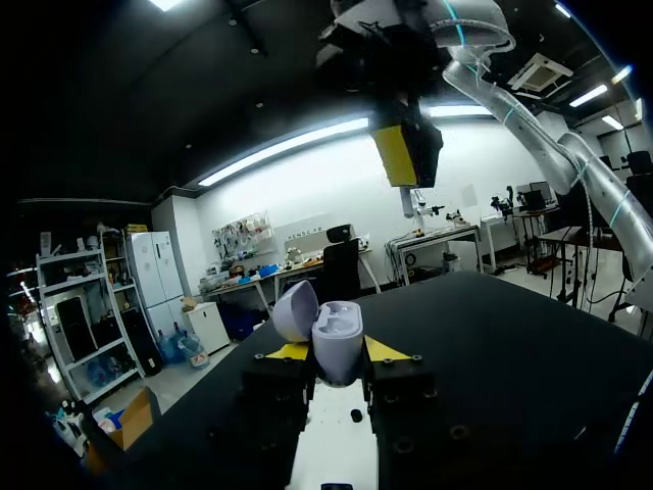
Looking at the earbud case seen at (333, 328) and the surface at (229, 211), the camera sits closer to the earbud case seen at (333, 328).
From the look of it, the surface at (425, 286) is 1.9 ft from the camera.
From where the picture was taken, the surface at (248, 323) is about 8.5 ft away.
The surface at (510, 289) and the surface at (371, 250) differ in depth, and the closer of them is the surface at (510, 289).
The earbud case seen at (333, 328) and the surface at (510, 289) sit about 1.5 ft from each other.
In this image, the depth of the surface at (167, 181) is roughly 9.3 ft.
The z-distance from the camera to the surface at (450, 410) is 0.5 ft.
